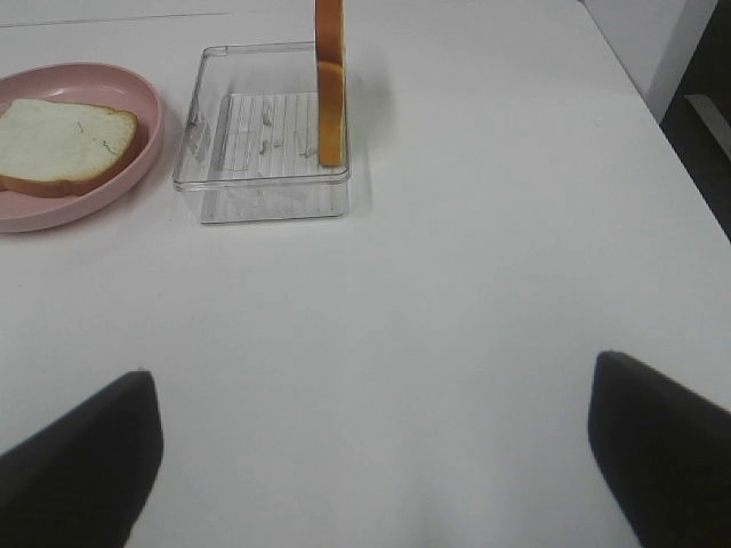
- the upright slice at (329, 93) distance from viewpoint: 17.2 inches
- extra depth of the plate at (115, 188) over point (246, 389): 3.7 inches
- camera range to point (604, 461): 4.5 inches
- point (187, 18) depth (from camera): 26.6 inches
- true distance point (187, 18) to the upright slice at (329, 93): 13.3 inches
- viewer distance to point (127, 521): 4.1 inches
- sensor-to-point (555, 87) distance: 22.0 inches
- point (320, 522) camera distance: 12.2 inches
